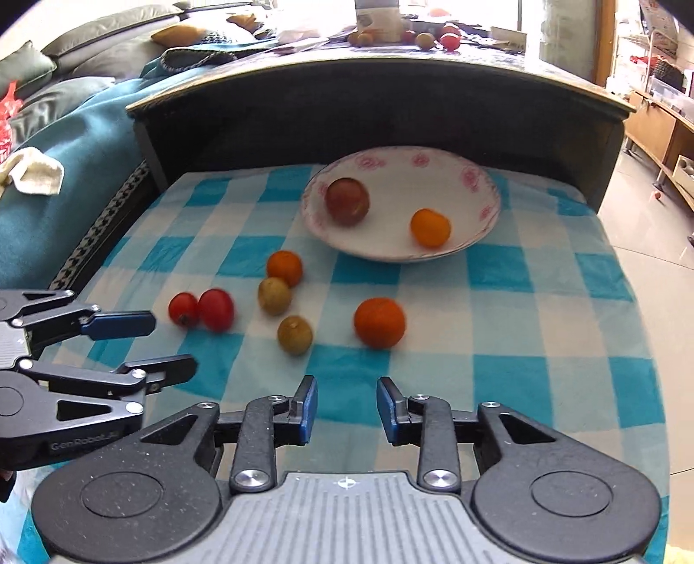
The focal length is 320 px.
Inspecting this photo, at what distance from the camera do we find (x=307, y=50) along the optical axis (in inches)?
16.51

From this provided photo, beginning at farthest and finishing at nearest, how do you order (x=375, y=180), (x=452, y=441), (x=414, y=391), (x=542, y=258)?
(x=375, y=180) → (x=542, y=258) → (x=414, y=391) → (x=452, y=441)

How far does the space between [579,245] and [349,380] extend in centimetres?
25.5

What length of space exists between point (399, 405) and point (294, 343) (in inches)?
4.88

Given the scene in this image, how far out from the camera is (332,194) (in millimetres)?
276

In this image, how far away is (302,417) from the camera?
0.099 metres

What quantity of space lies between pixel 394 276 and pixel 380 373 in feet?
0.284

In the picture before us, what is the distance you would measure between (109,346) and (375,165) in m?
0.337

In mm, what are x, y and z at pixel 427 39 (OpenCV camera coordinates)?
(103, -346, 299)

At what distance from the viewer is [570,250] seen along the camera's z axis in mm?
251

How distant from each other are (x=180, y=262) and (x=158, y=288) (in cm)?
3.8

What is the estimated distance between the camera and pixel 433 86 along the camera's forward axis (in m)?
0.264

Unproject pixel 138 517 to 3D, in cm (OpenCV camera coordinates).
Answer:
(-3.6, 3.6, 3.8)

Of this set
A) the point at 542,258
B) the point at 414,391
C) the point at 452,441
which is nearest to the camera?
the point at 452,441

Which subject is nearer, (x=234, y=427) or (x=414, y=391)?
(x=234, y=427)

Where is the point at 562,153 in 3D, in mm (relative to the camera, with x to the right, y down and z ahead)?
(247, -176, 279)

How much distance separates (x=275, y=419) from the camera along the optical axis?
9.5 centimetres

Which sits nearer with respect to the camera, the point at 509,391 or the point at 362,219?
the point at 509,391

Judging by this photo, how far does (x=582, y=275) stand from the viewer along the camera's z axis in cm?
23.2

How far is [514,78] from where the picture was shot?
0.222 meters

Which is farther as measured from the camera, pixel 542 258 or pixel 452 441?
pixel 542 258

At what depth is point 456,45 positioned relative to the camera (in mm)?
319

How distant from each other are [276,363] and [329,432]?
6.5 cm
